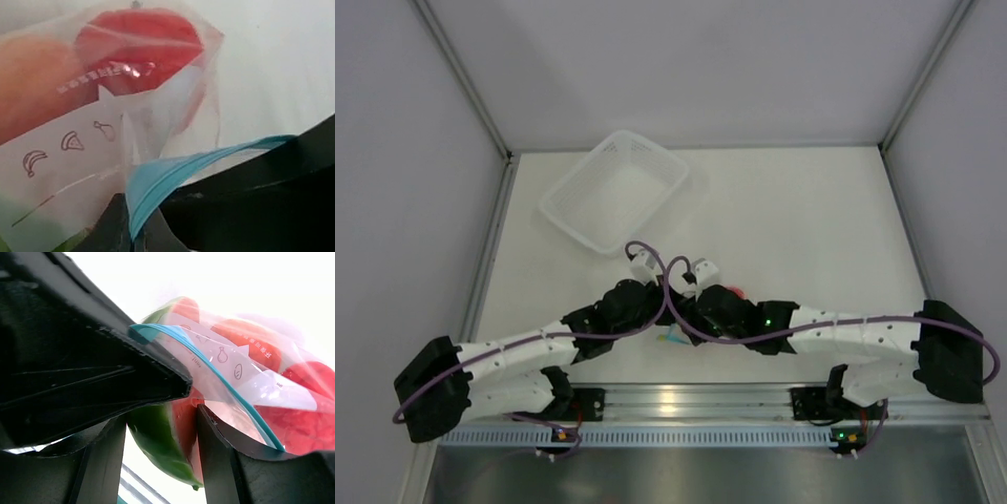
1. How far is the zip-top bag located at (87, 158) from me, looking through this camera?
around 6.9 inches
2. Along the viewing direction, how far away is the orange-peach fruit located at (3, 90)?
around 8.1 inches
3. What depth does the camera see the spot at (297, 200) at?
around 6.1 inches
4. Give me the range from the camera to the red tomato ball located at (140, 48).
around 8.6 inches
5. What's the camera depth reading for the spot at (250, 245)?
around 7.0 inches
